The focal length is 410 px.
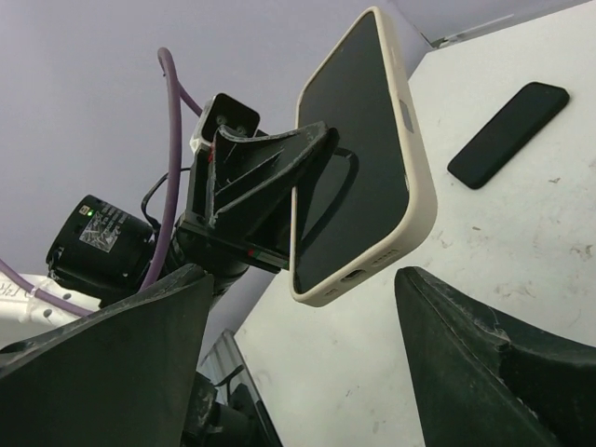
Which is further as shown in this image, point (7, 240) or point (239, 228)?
point (7, 240)

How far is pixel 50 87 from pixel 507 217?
27.71 inches

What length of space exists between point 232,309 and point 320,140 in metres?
0.69

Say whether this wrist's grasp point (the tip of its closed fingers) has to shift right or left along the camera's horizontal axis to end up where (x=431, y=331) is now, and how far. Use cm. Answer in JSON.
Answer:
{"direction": "right", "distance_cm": 3.5}

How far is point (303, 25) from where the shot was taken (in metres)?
0.78

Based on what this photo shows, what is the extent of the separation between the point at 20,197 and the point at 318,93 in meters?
0.65

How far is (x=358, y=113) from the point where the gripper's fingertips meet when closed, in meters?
0.07

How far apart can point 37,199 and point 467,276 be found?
677mm

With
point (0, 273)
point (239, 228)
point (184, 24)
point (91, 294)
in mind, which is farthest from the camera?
point (184, 24)

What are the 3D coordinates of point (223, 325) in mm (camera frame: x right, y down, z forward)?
(-151, 209, 835)

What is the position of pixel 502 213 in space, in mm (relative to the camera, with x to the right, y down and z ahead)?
(223, -11, 433)

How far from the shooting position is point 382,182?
14.0cm

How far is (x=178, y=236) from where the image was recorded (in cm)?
26.7

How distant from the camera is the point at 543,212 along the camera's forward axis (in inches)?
15.38

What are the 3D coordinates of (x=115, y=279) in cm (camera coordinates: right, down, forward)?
(-12.8, 4.0, 28.7)

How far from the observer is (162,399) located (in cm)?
10.3

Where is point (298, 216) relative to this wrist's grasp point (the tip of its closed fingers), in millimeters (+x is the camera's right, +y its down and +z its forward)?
(-1, -21, 44)

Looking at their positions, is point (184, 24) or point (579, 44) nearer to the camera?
point (579, 44)

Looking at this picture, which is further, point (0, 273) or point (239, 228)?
point (0, 273)

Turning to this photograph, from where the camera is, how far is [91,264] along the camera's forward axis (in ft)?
0.92

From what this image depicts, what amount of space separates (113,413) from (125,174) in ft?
2.33

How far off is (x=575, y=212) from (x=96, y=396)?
1.360 ft

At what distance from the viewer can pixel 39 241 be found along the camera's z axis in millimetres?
698

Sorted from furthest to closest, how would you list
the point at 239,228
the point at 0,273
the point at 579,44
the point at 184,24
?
the point at 184,24
the point at 579,44
the point at 0,273
the point at 239,228

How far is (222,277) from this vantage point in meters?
0.28

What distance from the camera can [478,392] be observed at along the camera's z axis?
80 mm

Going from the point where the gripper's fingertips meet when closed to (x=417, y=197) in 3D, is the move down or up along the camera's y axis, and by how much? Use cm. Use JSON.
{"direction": "up", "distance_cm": 2.6}
